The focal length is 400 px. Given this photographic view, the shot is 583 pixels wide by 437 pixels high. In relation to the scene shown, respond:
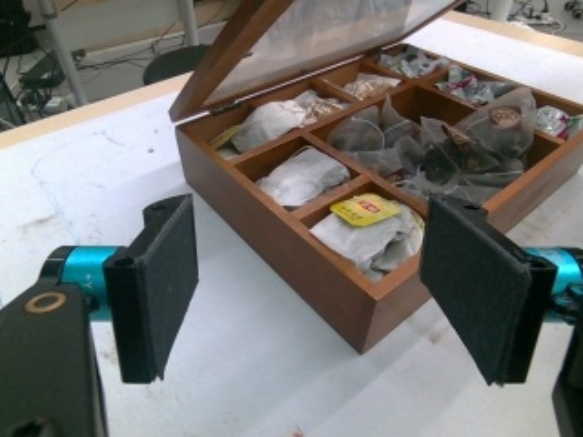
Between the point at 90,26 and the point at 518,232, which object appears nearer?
the point at 518,232

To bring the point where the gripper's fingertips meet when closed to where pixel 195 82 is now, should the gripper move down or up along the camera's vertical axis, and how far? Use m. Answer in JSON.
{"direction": "up", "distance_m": 0.101}

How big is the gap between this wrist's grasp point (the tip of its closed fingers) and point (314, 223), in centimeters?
10.8

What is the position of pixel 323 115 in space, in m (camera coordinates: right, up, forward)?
(0.025, 0.082, 0.316)

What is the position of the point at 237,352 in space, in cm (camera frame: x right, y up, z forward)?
(-2.9, -7.3, 21.3)

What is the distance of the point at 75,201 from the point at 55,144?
3.77 inches

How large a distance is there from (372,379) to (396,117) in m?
0.19

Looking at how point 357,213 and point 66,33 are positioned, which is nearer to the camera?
point 357,213

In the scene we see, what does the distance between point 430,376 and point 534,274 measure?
0.15m

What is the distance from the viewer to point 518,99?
272mm

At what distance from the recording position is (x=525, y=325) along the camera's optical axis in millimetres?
75

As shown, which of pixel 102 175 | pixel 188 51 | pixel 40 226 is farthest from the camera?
pixel 188 51

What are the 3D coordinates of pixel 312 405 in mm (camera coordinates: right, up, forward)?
(10, -92, 194)

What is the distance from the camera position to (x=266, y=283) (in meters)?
0.25

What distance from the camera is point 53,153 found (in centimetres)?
34.9

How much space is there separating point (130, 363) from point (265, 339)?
0.15 m

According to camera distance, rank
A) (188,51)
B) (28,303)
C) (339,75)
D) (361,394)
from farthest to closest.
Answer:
(188,51)
(339,75)
(361,394)
(28,303)

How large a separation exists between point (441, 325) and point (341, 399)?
0.07 metres

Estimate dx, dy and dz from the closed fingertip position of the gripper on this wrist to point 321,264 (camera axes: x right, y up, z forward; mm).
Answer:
(10, -16, 87)

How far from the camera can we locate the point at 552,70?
1.589 feet

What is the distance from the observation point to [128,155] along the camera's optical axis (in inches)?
13.70

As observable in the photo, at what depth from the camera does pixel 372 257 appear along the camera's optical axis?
7.82 inches

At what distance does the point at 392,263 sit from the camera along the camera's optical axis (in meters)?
0.21

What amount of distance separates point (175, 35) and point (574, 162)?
2585mm

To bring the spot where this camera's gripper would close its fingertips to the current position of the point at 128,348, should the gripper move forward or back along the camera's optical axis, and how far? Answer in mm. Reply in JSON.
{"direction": "back", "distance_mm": 36}

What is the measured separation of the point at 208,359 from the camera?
210mm

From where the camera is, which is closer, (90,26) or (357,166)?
(357,166)
